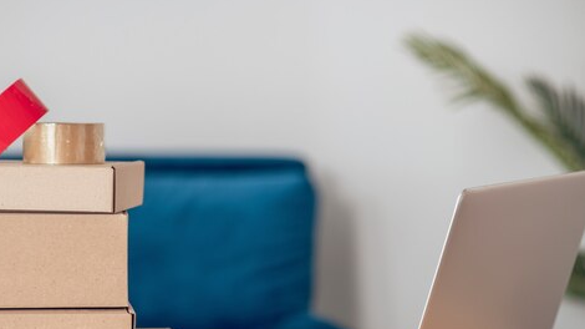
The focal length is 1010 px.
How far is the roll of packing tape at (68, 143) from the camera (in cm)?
111.8
